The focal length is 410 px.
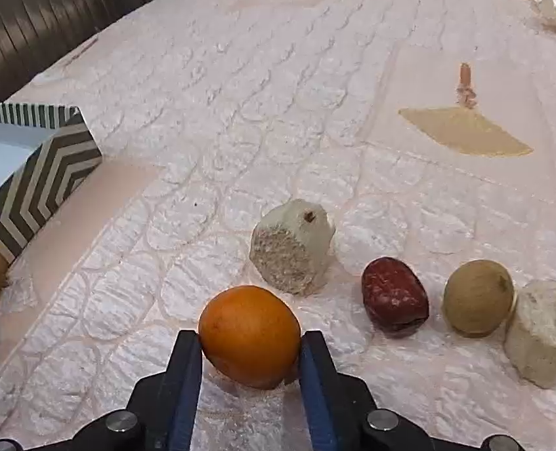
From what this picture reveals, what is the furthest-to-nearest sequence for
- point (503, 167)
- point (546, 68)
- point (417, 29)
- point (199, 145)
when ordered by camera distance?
point (417, 29), point (546, 68), point (199, 145), point (503, 167)

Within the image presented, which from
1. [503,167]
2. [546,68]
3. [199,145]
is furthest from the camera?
[546,68]

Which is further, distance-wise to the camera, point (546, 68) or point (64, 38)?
point (64, 38)

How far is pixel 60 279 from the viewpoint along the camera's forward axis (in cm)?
16.6

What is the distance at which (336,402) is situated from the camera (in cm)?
8.6

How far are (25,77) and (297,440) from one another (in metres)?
0.609

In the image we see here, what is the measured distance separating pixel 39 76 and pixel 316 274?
406 mm

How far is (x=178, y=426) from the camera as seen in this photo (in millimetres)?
79

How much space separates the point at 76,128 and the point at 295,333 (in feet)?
0.540

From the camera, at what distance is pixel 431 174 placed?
0.589 ft

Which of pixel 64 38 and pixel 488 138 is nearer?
pixel 488 138

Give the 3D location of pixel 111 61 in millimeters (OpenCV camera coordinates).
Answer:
(-155, -159, 340)

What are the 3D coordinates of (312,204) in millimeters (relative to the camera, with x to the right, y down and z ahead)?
(12, -7, 143)

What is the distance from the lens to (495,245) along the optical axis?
0.149 metres

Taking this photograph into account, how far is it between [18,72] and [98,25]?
6.85 inches

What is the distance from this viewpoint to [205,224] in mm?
177

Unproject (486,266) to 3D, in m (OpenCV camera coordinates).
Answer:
(0.069, 0.013, 0.120)

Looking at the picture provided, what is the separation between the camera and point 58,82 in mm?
339

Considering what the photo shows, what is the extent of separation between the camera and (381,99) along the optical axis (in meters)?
0.226

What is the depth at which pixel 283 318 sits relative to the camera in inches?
4.49

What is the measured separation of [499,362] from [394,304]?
0.045 meters

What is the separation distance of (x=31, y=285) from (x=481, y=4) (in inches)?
17.62

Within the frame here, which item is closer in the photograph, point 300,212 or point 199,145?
point 300,212
